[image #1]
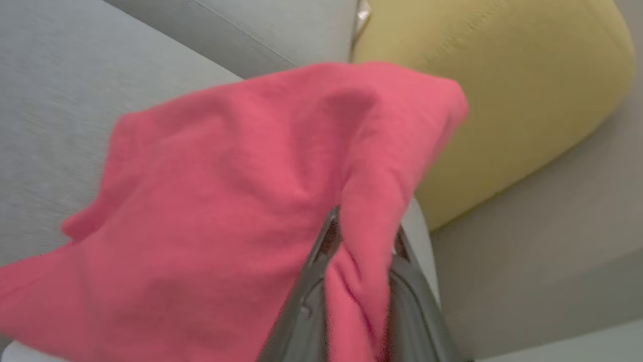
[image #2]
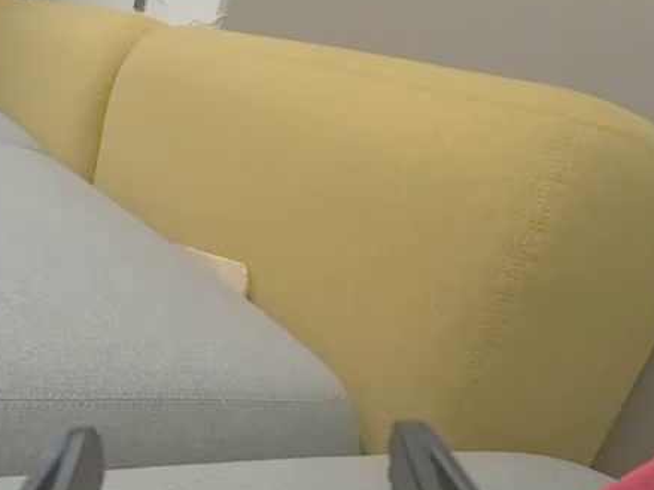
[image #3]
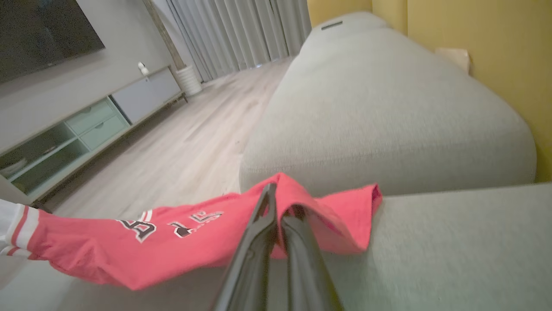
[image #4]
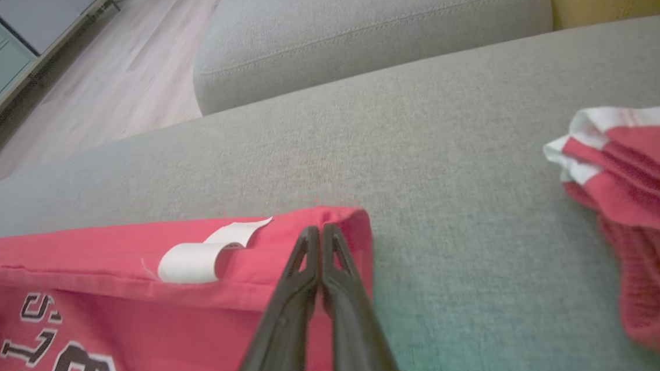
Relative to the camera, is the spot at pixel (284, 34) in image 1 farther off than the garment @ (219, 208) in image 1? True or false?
true
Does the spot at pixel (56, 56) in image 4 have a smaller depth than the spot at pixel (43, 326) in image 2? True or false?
false
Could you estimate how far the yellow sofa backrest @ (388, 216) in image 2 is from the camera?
approx. 839 mm
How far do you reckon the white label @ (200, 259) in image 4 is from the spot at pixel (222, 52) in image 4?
approx. 449 mm
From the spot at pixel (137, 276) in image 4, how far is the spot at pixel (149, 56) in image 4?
approx. 1828 mm
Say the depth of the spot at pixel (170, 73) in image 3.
approx. 2581 mm
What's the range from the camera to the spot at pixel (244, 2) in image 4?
approx. 512 mm
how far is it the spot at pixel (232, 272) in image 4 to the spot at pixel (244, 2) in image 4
approx. 547 mm
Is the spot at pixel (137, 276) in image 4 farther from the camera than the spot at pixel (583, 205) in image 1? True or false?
false
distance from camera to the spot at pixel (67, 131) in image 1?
approx. 243 mm
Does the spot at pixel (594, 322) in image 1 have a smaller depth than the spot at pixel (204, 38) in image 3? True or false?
true
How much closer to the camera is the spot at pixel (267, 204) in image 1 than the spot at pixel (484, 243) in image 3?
52 mm
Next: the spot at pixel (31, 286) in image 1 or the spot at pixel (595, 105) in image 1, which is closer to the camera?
the spot at pixel (31, 286) in image 1
